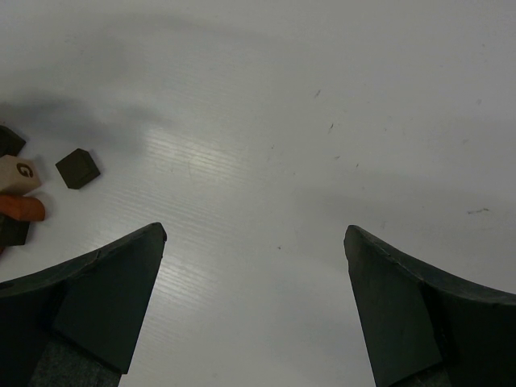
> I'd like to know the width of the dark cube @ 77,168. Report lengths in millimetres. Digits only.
33
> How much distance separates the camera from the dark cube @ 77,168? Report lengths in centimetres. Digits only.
30.5
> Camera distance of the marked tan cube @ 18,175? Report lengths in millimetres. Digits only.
301
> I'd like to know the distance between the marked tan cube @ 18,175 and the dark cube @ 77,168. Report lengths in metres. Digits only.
0.055
